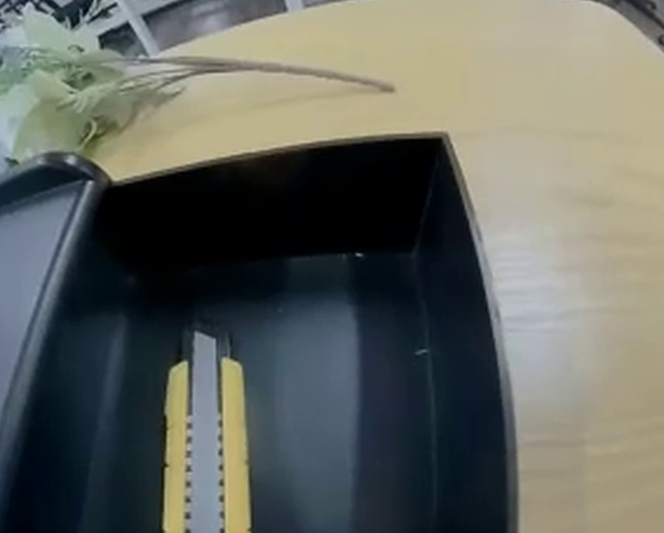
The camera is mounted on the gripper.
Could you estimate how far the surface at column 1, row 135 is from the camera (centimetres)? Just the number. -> 15.7
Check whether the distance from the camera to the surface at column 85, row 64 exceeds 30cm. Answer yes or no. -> no
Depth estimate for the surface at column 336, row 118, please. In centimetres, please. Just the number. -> 19.1
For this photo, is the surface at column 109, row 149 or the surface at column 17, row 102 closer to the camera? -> surface at column 17, row 102
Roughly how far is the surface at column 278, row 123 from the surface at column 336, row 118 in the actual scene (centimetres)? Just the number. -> 3.0
